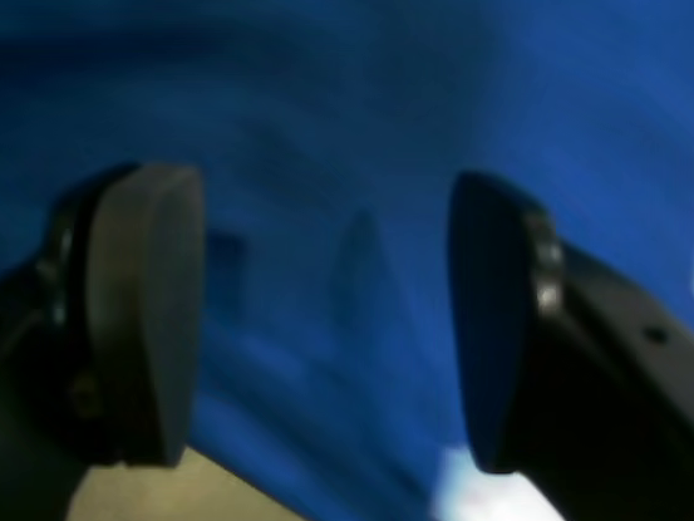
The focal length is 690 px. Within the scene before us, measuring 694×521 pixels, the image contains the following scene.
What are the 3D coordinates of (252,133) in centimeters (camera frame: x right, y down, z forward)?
(-2.5, -3.3, 18.3)

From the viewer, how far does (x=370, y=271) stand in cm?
19.6

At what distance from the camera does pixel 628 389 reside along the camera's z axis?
0.07m

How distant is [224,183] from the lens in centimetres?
18.5

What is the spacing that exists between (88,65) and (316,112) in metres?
0.06

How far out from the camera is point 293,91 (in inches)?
7.12

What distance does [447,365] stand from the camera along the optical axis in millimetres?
205

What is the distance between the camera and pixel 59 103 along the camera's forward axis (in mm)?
175

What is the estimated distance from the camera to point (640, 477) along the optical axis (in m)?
0.07

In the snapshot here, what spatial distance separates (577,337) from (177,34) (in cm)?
13.3

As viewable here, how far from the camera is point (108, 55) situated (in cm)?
17.3

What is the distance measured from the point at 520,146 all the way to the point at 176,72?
9.4 centimetres

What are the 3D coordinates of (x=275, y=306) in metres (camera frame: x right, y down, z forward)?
(-0.021, 0.013, 0.196)

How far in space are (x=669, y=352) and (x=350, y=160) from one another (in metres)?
0.12

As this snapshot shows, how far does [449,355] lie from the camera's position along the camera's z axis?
20.4 cm

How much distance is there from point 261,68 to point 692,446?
0.14m

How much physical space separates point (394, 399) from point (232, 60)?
10.6 centimetres

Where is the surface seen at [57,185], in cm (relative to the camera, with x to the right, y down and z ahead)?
(-7.7, -2.0, 18.0)
